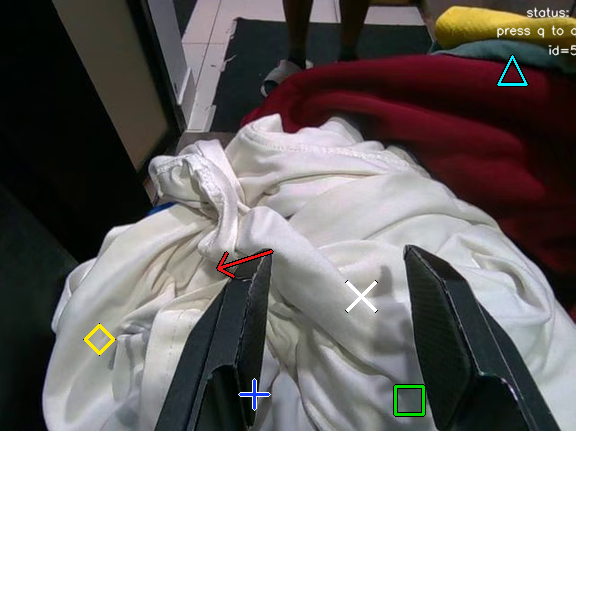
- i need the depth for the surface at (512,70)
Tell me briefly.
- The surface at (512,70) lies at roughly 15.8cm from the camera.
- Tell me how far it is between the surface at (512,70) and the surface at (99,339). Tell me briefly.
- The actual distance between the surface at (512,70) and the surface at (99,339) is close to 22.4cm.
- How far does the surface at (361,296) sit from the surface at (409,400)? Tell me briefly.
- The 3D distance between the surface at (409,400) and the surface at (361,296) comes to 3.5cm.
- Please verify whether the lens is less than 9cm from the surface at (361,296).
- no
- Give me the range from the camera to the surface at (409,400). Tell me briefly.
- In camera coordinates, the surface at (409,400) has a depth of 11.4cm.
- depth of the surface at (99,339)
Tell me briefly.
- From where the picture was taken, the surface at (99,339) is about 17.3cm away.
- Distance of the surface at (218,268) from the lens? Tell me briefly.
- From the viewpoint of this photo, the surface at (218,268) is 17.3cm away.
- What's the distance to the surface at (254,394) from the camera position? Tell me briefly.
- The camera is separated from the surface at (254,394) by 8.5cm.
